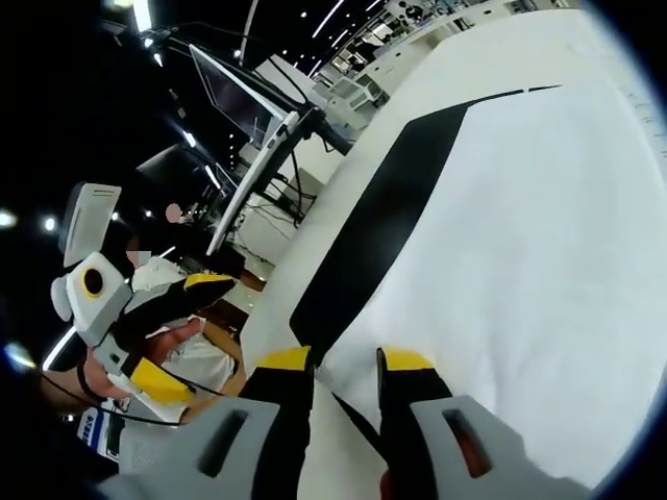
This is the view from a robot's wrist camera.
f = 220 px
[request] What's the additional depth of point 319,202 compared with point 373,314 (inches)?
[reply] 9
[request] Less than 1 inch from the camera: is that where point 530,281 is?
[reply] no
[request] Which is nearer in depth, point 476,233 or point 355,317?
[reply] point 476,233
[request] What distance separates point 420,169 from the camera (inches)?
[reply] 7
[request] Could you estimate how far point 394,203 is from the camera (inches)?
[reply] 8
